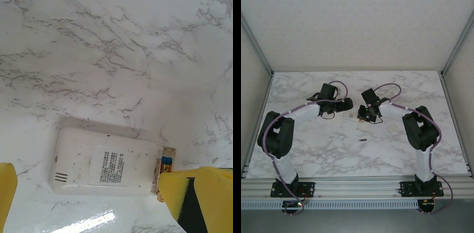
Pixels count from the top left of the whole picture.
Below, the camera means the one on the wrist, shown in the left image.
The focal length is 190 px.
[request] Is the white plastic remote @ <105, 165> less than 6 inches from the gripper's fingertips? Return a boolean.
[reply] true
